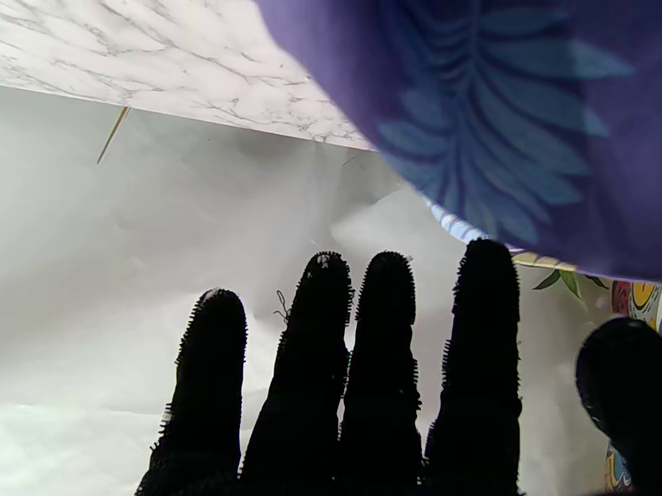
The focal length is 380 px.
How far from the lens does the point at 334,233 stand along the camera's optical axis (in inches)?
29.06

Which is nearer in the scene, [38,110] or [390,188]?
[38,110]

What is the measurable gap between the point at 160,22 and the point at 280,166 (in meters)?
0.418

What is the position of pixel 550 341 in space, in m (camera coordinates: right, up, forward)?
(0.521, -0.222, 0.852)

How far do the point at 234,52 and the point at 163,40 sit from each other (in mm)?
43

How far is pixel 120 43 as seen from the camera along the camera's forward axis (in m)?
0.259

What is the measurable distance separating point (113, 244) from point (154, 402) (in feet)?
0.809

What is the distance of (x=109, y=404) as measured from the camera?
0.559 meters

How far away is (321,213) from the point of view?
0.704 meters

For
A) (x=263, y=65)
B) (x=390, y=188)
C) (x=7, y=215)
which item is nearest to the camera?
(x=263, y=65)

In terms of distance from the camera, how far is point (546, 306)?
34.10 inches

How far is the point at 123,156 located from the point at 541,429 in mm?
976

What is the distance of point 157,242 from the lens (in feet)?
1.836

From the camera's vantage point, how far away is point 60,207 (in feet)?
1.713

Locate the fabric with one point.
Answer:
[547, 124]

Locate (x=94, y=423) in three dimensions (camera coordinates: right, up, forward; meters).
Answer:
(-0.335, -0.251, 0.557)

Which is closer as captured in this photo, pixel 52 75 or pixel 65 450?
pixel 52 75

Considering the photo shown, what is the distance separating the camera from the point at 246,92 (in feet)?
1.081
